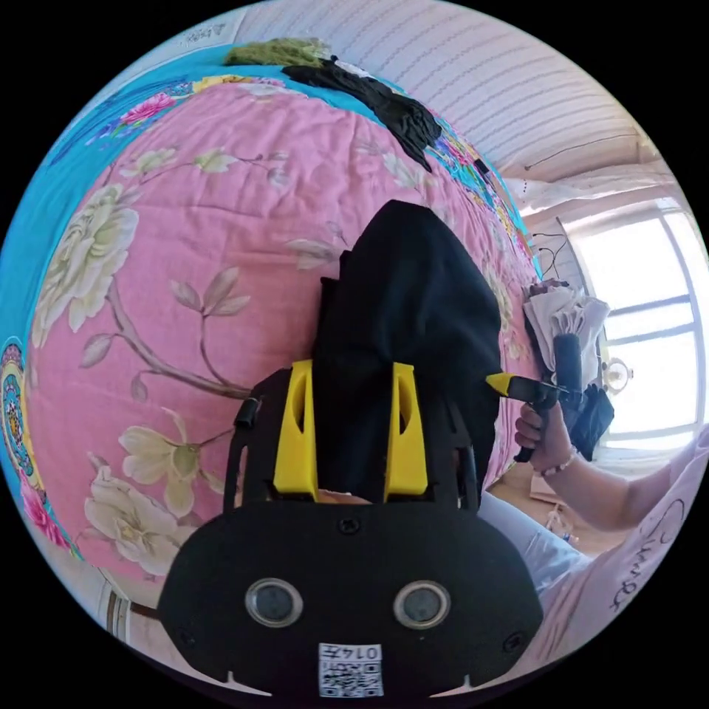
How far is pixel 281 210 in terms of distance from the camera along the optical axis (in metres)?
0.192

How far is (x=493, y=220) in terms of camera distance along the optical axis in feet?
1.977

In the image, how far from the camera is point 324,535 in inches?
1.69

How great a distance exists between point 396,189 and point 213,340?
0.390m

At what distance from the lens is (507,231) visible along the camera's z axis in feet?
2.398

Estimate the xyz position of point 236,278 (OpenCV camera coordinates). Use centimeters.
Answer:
(-11.2, -7.7, 16.5)

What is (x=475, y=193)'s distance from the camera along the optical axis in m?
0.587

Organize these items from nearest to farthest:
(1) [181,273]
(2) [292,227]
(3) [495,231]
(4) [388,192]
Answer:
(1) [181,273]
(2) [292,227]
(4) [388,192]
(3) [495,231]

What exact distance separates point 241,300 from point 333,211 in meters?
0.165

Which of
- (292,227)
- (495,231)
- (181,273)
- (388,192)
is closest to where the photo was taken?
(181,273)

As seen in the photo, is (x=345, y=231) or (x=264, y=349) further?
(x=345, y=231)

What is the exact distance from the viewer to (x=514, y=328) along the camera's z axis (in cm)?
51.3

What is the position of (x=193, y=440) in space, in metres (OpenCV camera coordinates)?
(-0.135, 0.064, 0.132)

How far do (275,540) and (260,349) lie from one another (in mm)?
155

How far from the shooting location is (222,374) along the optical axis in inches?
5.97

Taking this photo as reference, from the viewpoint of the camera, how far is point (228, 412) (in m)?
0.150

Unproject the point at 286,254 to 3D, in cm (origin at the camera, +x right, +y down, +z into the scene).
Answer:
(-7.3, -11.0, 19.0)

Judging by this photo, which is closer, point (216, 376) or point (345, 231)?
point (216, 376)

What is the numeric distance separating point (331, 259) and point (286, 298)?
0.235 feet

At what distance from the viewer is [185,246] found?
0.462 ft

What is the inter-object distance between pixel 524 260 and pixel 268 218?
49.56 inches

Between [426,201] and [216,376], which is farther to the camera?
[426,201]

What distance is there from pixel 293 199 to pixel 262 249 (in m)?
0.087
